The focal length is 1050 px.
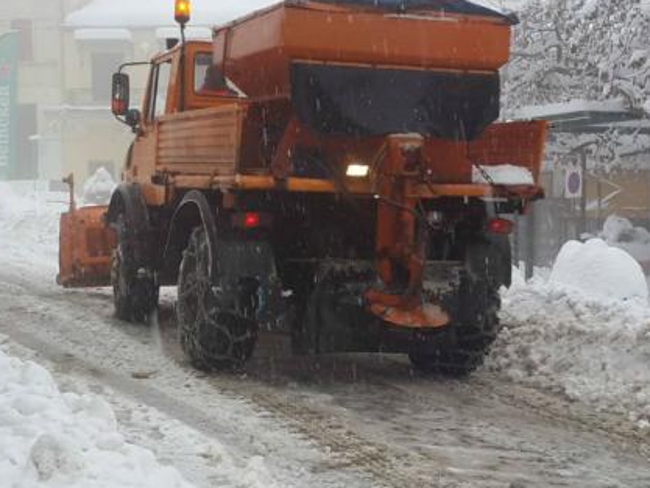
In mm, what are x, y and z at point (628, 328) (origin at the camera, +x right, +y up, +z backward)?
(2264, -632, -8007)

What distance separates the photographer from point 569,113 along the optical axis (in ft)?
45.0

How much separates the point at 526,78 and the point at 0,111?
72.7 ft

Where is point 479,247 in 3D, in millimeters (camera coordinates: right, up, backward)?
(1129, -25, -7820)

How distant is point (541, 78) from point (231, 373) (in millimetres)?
10924

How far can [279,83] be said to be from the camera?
7.64 meters

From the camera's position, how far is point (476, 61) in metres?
7.93

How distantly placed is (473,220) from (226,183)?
1.89 metres

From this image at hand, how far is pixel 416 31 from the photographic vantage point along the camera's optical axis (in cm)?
775

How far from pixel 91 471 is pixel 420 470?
6.13 feet

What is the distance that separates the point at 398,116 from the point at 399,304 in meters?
1.40

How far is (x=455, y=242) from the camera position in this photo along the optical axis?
7.94 m

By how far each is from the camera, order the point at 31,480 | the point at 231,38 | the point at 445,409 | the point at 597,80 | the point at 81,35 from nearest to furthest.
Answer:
1. the point at 31,480
2. the point at 445,409
3. the point at 231,38
4. the point at 597,80
5. the point at 81,35

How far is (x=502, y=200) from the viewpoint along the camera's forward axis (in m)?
7.74

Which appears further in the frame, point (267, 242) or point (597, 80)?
point (597, 80)

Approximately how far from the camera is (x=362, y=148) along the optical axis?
769 cm

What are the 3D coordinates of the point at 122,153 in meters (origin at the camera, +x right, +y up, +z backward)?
(-8.28, 3.70, -42.60)

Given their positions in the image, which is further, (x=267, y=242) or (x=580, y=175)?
(x=580, y=175)

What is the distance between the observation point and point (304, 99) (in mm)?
7402

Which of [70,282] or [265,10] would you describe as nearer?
[265,10]

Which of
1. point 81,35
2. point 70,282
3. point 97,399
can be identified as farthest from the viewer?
point 81,35

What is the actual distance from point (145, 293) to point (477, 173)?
11.9 feet

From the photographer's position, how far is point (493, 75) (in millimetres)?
8041
